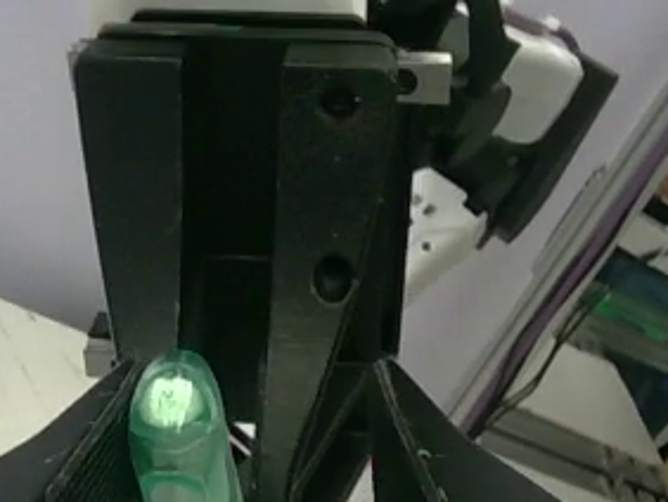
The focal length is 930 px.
- Please determine whether point (74, 498) is closer to the camera than point (647, 216). Yes or no?
- Yes
- Say the depth of point (595, 230). Answer in metres.
- Approximately 0.760 m
- Give the 3D distance separating point (86, 304) and point (74, 498). Answer in metres.
- Approximately 0.738 m
- Tell me which of point (501, 377) and point (136, 112) sits nearer to the lens.
- Point (136, 112)
